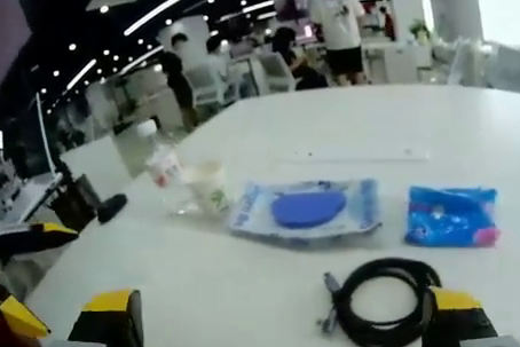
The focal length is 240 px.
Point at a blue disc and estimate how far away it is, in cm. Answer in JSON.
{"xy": [301, 210], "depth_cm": 33.2}
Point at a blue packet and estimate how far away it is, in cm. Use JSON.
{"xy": [454, 218], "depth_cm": 24.2}
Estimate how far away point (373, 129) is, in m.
0.523
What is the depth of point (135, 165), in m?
3.237
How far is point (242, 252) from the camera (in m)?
0.311
